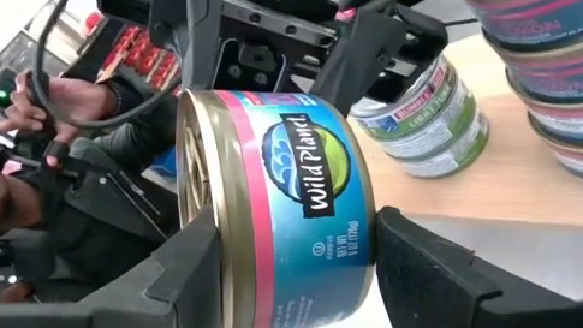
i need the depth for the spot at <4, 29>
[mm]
about 3344 mm
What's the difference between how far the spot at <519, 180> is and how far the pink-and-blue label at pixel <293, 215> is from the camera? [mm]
about 205 mm
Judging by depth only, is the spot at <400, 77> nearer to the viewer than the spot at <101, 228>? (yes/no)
yes
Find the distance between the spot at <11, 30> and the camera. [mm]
about 3374 mm
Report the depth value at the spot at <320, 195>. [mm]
about 95 mm
